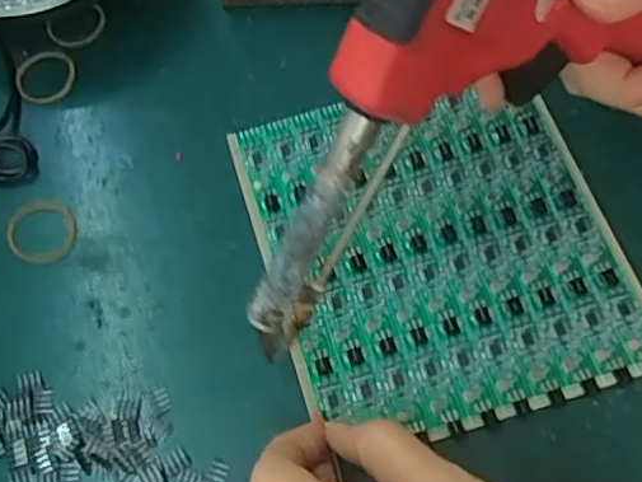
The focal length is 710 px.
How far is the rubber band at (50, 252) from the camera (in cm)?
31.8
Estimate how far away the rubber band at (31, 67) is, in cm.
35.3
